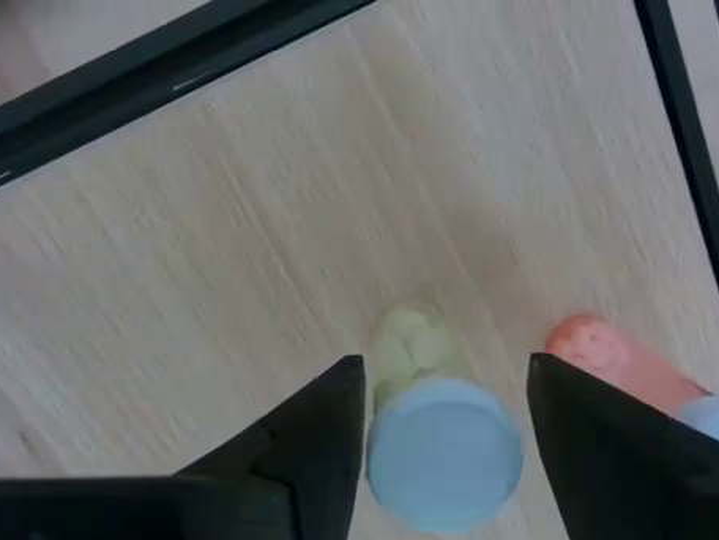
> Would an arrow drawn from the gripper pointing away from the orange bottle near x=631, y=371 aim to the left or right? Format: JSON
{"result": "left"}
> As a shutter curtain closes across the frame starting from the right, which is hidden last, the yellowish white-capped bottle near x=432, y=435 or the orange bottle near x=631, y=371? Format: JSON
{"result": "the yellowish white-capped bottle"}
